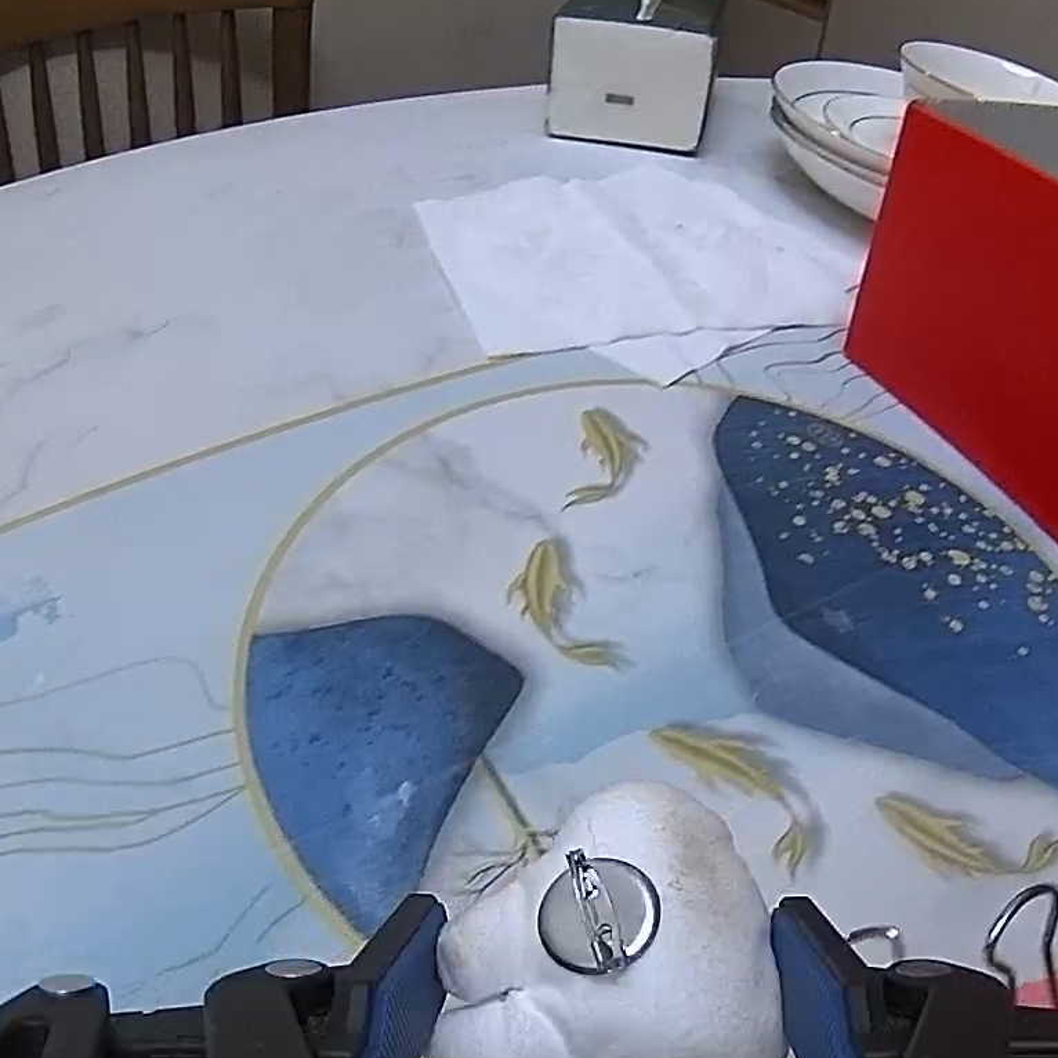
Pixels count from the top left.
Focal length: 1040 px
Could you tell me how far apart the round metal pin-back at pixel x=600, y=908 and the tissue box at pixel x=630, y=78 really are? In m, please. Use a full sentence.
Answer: Going straight from the round metal pin-back at pixel x=600, y=908 to the tissue box at pixel x=630, y=78 covers 0.484 m.
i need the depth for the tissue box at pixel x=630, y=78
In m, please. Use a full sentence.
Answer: In camera coordinates, the tissue box at pixel x=630, y=78 has a depth of 0.483 m.
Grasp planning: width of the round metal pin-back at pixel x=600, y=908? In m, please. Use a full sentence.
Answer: To fit around the round metal pin-back at pixel x=600, y=908, the fingers should spread 0.017 m.
